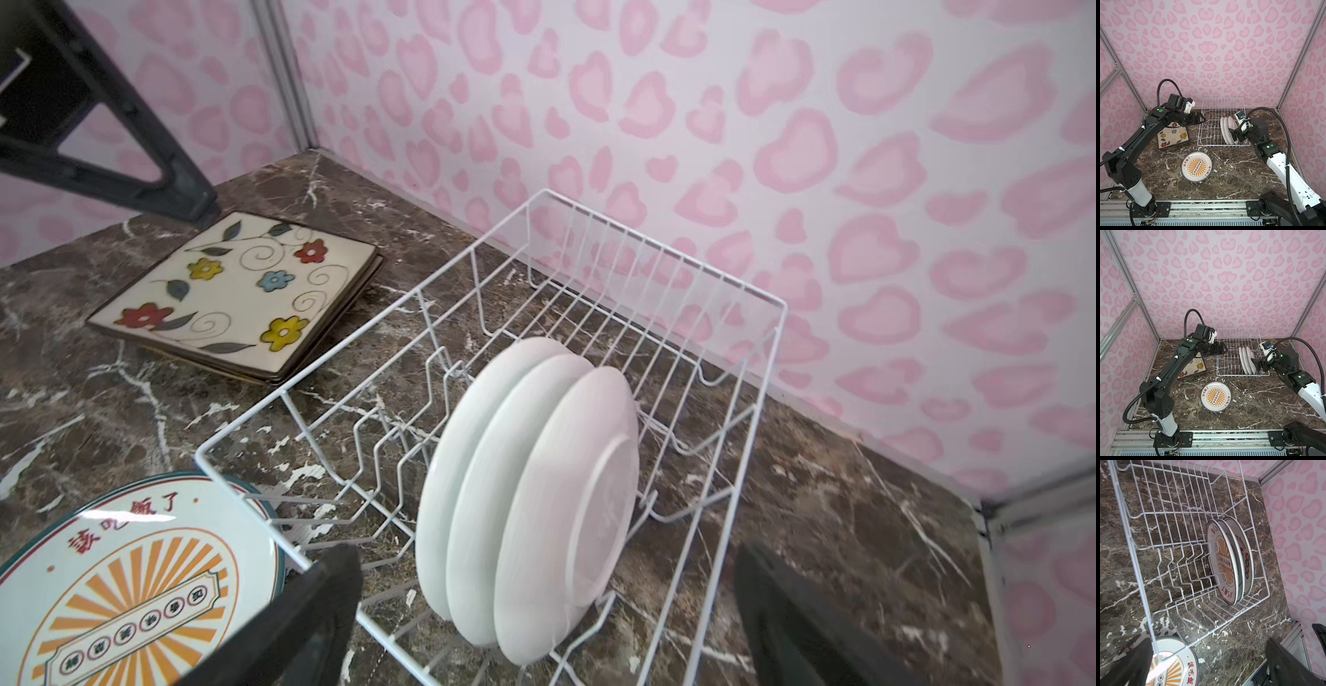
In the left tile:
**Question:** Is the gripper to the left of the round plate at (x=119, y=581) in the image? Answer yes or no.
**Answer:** No

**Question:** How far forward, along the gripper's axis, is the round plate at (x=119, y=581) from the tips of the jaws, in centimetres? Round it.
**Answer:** Ignoring sideways offset, the round plate at (x=119, y=581) is ahead of the fingertips along the approach axis by 12 centimetres.

